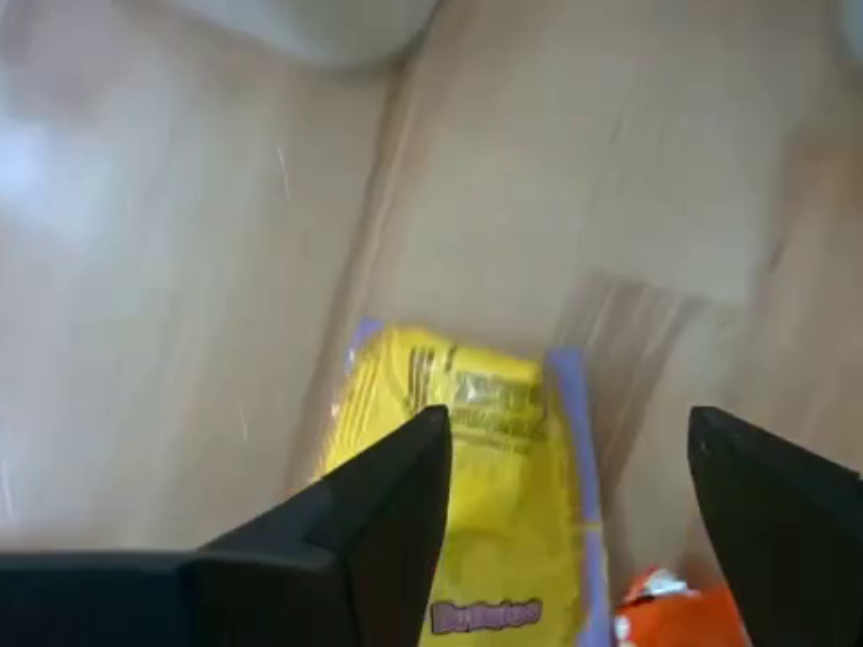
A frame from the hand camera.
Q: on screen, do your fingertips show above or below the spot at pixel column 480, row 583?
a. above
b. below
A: a
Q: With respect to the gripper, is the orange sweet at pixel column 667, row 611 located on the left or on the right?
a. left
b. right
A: b
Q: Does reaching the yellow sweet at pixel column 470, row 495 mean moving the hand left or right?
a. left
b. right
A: a
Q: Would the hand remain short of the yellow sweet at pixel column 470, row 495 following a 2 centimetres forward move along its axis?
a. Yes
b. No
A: b
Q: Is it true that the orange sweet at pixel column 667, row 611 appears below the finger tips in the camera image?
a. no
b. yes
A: b
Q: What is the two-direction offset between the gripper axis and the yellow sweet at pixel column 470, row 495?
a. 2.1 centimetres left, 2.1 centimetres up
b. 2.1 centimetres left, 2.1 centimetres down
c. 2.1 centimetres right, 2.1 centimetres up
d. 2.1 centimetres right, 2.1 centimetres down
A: b
